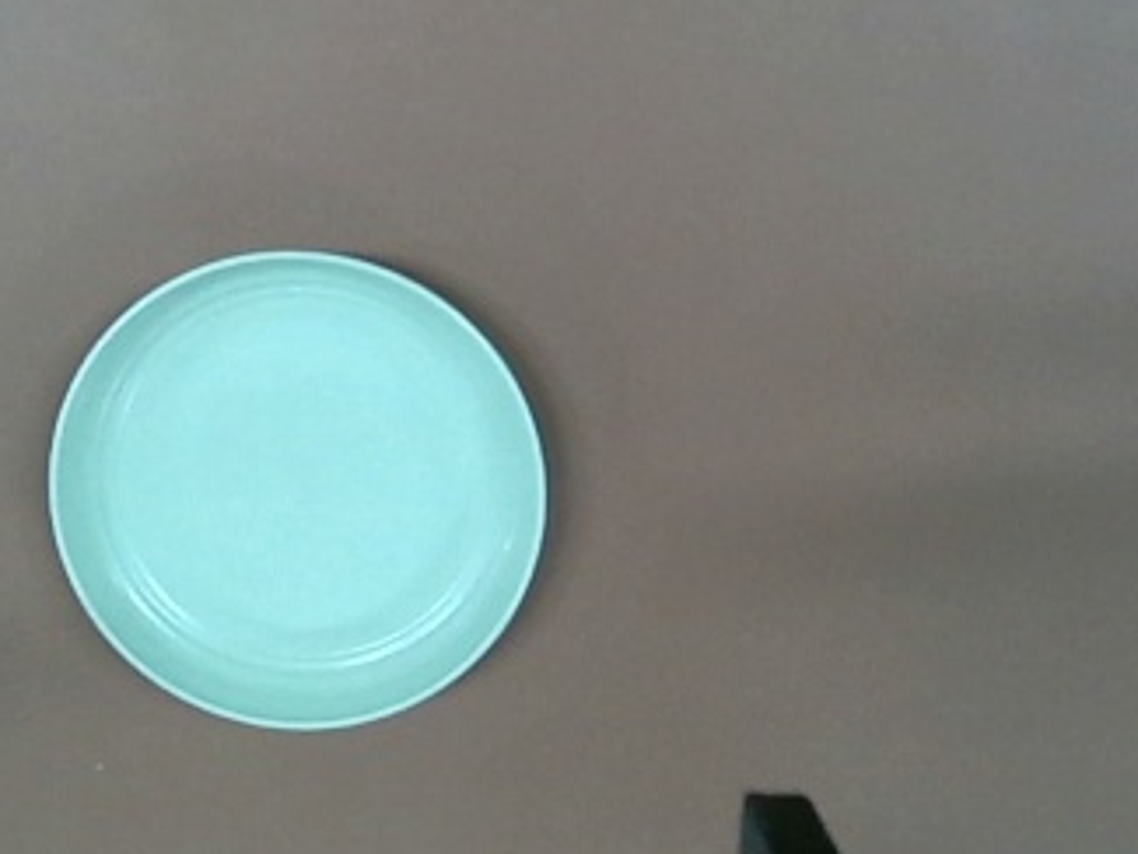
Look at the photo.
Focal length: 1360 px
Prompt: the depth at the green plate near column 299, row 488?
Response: 561mm.

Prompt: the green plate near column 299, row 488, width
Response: 199mm.

